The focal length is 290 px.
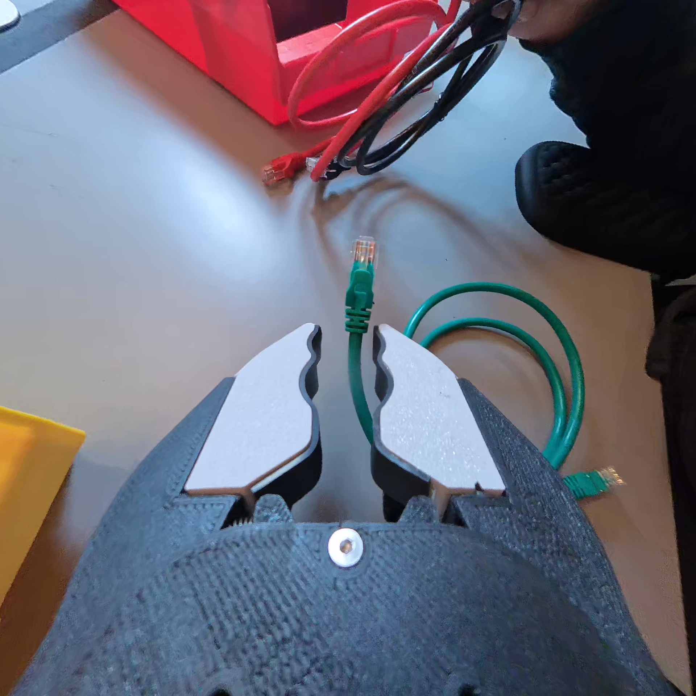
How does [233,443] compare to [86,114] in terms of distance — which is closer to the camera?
[233,443]

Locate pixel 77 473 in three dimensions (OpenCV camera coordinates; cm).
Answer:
(-12.9, 6.0, 14.0)

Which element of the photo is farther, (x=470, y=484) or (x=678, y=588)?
(x=678, y=588)

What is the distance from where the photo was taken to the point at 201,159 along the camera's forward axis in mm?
230

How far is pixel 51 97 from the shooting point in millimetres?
230

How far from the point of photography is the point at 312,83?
0.772 feet

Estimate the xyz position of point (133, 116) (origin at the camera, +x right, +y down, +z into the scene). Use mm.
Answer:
(-174, -188, 237)

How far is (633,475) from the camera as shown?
18.3cm

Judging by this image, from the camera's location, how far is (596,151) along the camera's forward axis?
11.06 inches

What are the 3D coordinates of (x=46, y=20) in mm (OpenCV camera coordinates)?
(-275, -298, 266)

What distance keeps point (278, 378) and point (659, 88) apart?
0.351 meters

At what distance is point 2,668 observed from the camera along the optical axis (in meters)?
0.112

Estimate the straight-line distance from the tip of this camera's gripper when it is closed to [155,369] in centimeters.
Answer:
11.2

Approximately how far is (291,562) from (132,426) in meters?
0.145

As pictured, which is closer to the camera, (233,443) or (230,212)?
(233,443)

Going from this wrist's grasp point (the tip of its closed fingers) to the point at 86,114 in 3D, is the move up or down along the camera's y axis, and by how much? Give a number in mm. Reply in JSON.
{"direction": "up", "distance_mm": 174}

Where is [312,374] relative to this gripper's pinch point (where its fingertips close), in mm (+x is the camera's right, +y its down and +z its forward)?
(-12, 18, -43)

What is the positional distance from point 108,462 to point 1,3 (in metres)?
0.425

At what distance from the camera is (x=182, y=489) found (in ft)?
0.204

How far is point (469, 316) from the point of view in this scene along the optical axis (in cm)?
21.2

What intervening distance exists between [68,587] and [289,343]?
0.465 ft

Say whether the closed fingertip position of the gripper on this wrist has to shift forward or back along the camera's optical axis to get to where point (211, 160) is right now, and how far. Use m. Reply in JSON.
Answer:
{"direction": "forward", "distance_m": 0.087}

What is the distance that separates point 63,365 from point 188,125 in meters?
0.213

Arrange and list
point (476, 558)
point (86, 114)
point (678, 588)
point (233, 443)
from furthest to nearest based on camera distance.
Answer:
1. point (86, 114)
2. point (678, 588)
3. point (233, 443)
4. point (476, 558)

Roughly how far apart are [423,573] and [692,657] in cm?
22.8

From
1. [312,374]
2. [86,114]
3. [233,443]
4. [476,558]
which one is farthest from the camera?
[86,114]

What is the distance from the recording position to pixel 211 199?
0.217 meters
